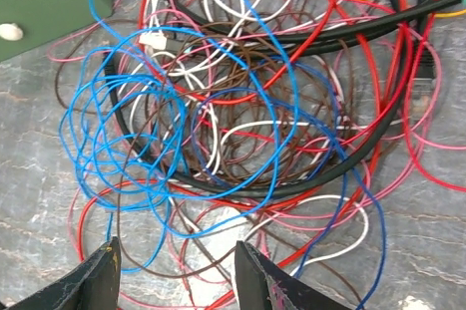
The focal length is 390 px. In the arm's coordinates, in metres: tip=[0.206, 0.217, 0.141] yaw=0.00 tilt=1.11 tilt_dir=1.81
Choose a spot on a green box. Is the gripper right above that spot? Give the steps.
Green box: pixel (46, 2)
Spot straight below the gripper: (261, 260)
Offset right in the picture ≈ -0.159 m
Offset up in the picture ≈ 0.215 m
Picture right, in the arm's axes = (cos(yaw), sin(yaw)) = (cos(0.00), sin(0.00)) = (1.000, 0.000)
Picture up, in the arm's axes = (-sin(yaw), cos(yaw)) = (0.000, 1.000)
Move = offset right × picture right + offset up × picture up = -0.159 × (1.000, 0.000) + 0.215 × (0.000, 1.000) = (-0.159, 0.215) m
Target = tip + move = (0.206, 0.217) + (-0.159, 0.215) = (0.047, 0.432) m
Distance to move = √((-0.159)² + 0.215²) = 0.267 m
Lined up (within 0.02 m)? 0.267 ≥ 0.02, so no
